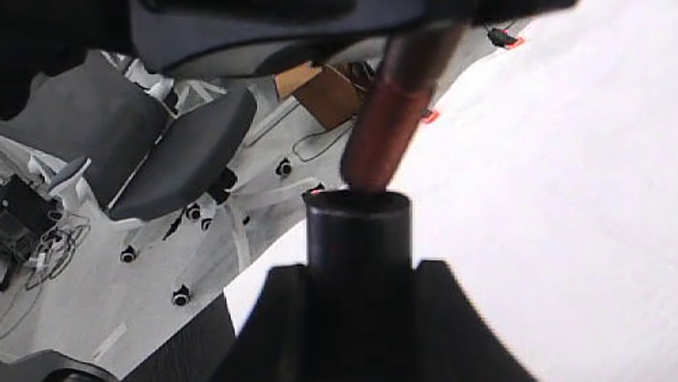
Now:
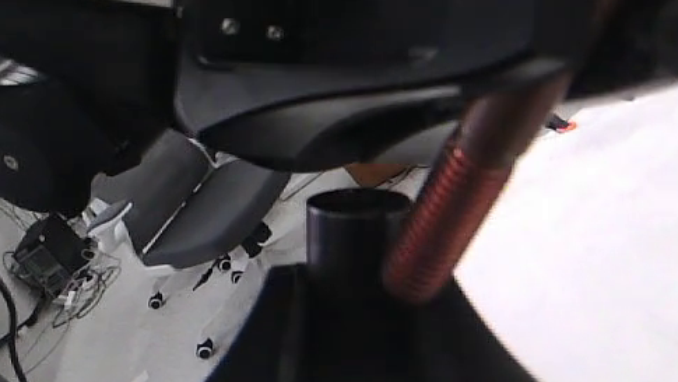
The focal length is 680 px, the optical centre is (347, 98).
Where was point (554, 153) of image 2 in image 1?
[504, 68]
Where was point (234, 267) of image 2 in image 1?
[203, 215]
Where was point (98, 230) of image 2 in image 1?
[59, 188]
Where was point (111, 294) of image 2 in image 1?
[82, 252]
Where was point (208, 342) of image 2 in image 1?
[184, 289]
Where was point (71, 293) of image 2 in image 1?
[42, 254]
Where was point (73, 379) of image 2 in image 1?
[50, 339]
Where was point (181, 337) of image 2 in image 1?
[155, 288]
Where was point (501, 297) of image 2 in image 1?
[454, 212]
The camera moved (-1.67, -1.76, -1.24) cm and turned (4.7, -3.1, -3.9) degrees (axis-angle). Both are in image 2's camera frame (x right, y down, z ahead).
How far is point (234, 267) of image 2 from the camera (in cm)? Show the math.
Match in image 1: (203, 215)
Lens distortion: small
Without the rotation = (203, 215) rotated by (-4.7, 3.1, 3.9) degrees = (229, 263)
Parallax in x = 229 - 234 = -5 px, too small to triangulate
Depth by eye ~ 268.0 cm
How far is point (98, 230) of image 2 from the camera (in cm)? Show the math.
Match in image 1: (59, 188)
Lens distortion: small
Without the rotation = (59, 188) rotated by (-4.7, 3.1, 3.9) degrees = (91, 224)
Parallax in x = 91 - 98 = -7 px, too small to triangulate
Depth by eye ~ 217.0 cm
